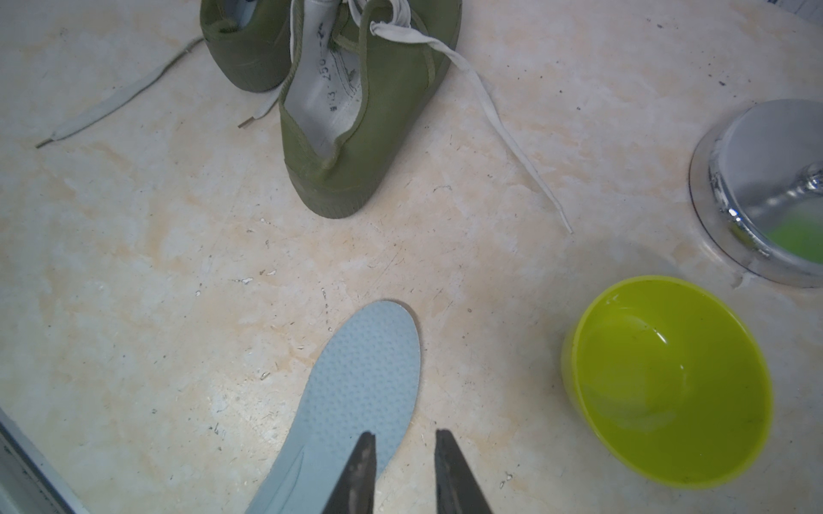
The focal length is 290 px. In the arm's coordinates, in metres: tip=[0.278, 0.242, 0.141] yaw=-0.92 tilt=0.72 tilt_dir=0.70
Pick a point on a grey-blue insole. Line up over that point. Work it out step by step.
Grey-blue insole: pixel (362, 378)
Going straight down, the gripper lands at: (416, 388)
Gap right in the image ≈ -0.041 m
Gap up in the image ≈ 0.006 m
Image right, in the arm's axes = (cos(yaw), sin(yaw)) = (cos(-0.92), sin(-0.92)) = (0.606, -0.796)
Image up, in the arm's axes = (-sin(yaw), cos(yaw)) = (0.796, 0.606)
Move = gap right * image right + gap up * image up = -0.041 * (0.606, -0.796) + 0.006 * (0.796, 0.606) = (-0.020, 0.036) m
Target = tip + move = (0.278, 0.242) + (-0.020, 0.036) = (0.258, 0.278) m
Distance to move = sqrt((-0.020)^2 + 0.036^2) = 0.041 m
Lined up before moving (within 0.02 m)? 0.041 >= 0.02, so no
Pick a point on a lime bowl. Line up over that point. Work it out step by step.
Lime bowl: pixel (668, 391)
Going straight down, the gripper lands at: (416, 388)
Gap right in the image ≈ 0.180 m
Gap up in the image ≈ 0.001 m
Image right, in the arm's axes = (cos(yaw), sin(yaw)) = (cos(-0.92), sin(-0.92)) = (0.606, -0.796)
Image up, in the arm's axes = (-sin(yaw), cos(yaw)) = (0.796, 0.606)
Move = gap right * image right + gap up * image up = 0.180 * (0.606, -0.796) + 0.001 * (0.796, 0.606) = (0.110, -0.143) m
Target = tip + move = (0.278, 0.242) + (0.110, -0.143) = (0.388, 0.099) m
Distance to move = sqrt(0.110^2 + (-0.143)^2) = 0.180 m
Lined up before moving (within 0.02 m)? 0.180 >= 0.02, so no
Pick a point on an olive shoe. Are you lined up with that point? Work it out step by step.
Olive shoe: pixel (355, 147)
Going straight down, the gripper lands at: (416, 388)
Gap right in the image ≈ -0.043 m
Gap up in the image ≈ 0.158 m
Image right, in the arm's axes = (cos(yaw), sin(yaw)) = (cos(-0.92), sin(-0.92)) = (0.606, -0.796)
Image up, in the arm's axes = (-sin(yaw), cos(yaw)) = (0.796, 0.606)
Move = gap right * image right + gap up * image up = -0.043 * (0.606, -0.796) + 0.158 * (0.796, 0.606) = (0.100, 0.130) m
Target = tip + move = (0.278, 0.242) + (0.100, 0.130) = (0.378, 0.372) m
Distance to move = sqrt(0.100^2 + 0.130^2) = 0.164 m
Lined up (within 0.02 m)? 0.164 >= 0.02, so no
